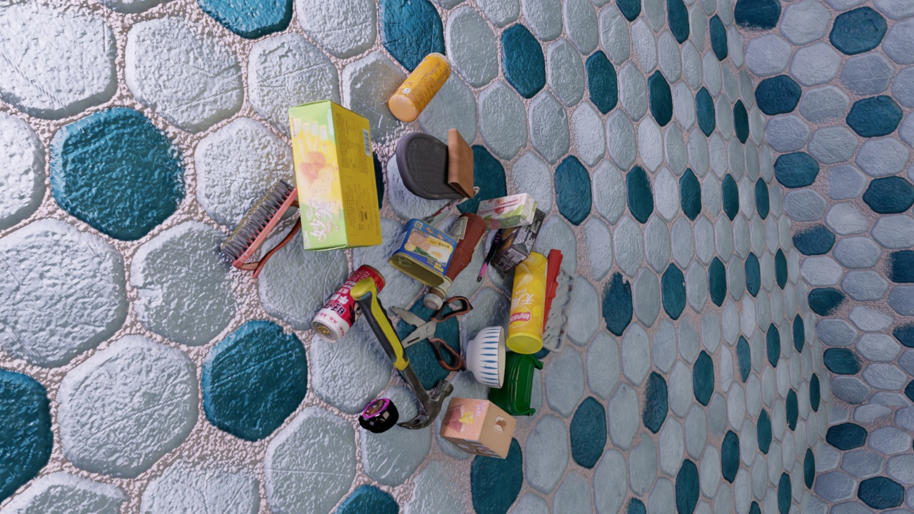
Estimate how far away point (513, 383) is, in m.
1.300
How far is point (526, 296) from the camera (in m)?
1.296
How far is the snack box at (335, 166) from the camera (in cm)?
99.2
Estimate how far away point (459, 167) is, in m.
1.201
